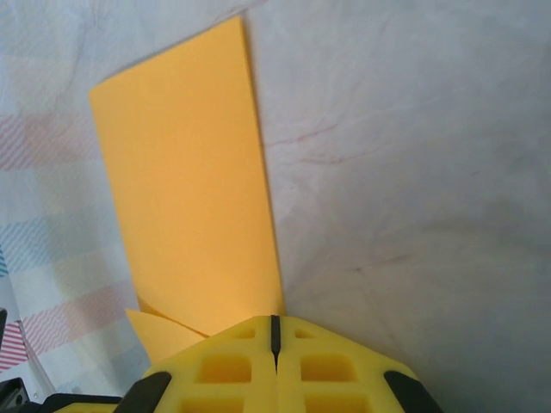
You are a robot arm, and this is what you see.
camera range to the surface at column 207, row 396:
57 millimeters.
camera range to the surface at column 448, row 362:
64 millimeters.
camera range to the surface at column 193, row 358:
68 millimeters.
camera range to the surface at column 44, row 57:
179 millimeters.
